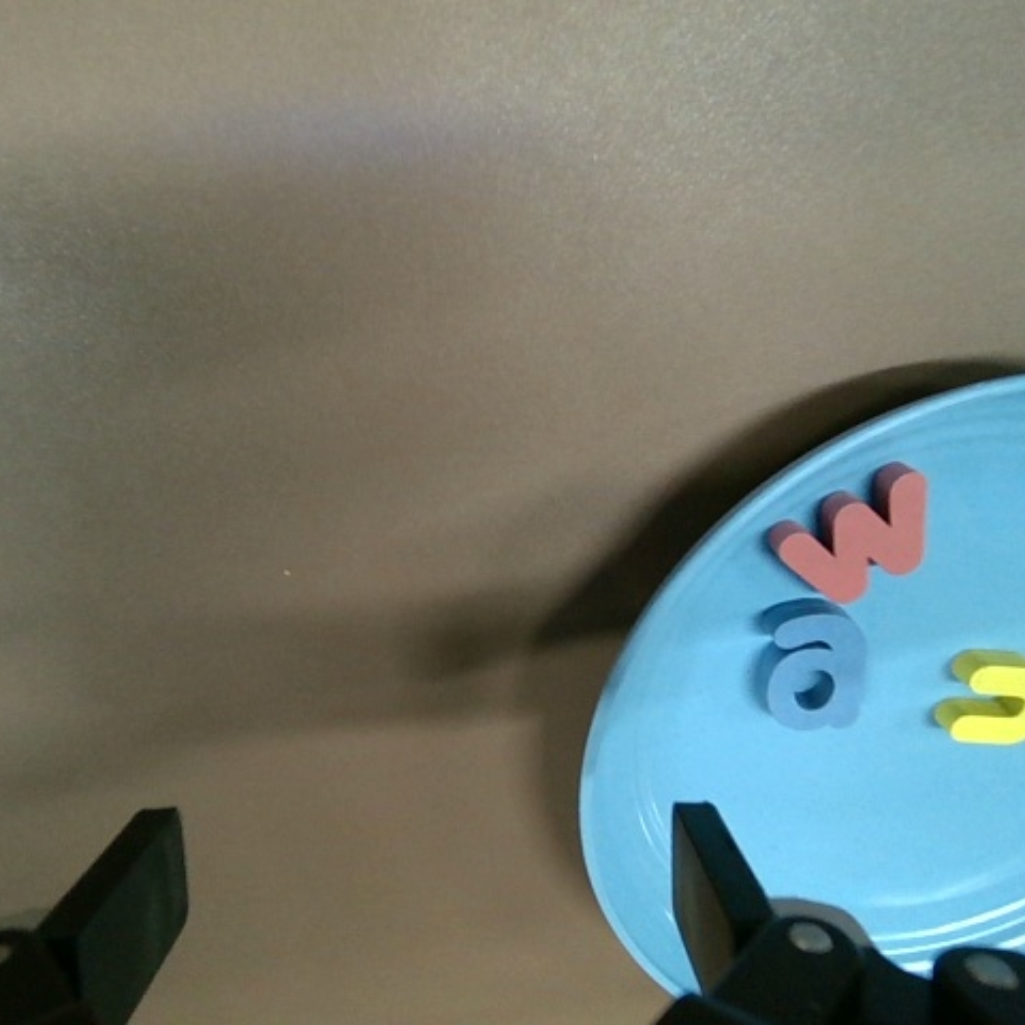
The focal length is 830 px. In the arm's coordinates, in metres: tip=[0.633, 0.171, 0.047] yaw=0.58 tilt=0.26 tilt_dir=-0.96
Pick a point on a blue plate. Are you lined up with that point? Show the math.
Blue plate: at (1023, 844)
Where the gripper would land: (438, 678)
Offset right in the image: about 0.164 m
Offset up in the image: about -0.058 m
Image right, in the arm's axes = (cos(yaw), sin(yaw)) = (cos(0.58), sin(0.58)) = (0.836, 0.548)
Image up, in the arm's axes = (-sin(yaw), cos(yaw)) = (-0.548, 0.836)
Move = offset right * image right + offset up * image up = 0.164 * (0.836, 0.548) + (-0.058) * (-0.548, 0.836) = (0.169, 0.041) m
Goal = tip + move = (0.633, 0.171) + (0.169, 0.041) = (0.802, 0.212) m
Length of the move = sqrt(0.169^2 + 0.041^2) = 0.174 m
Lined up (within 0.02 m)? 0.174 >= 0.02, so no
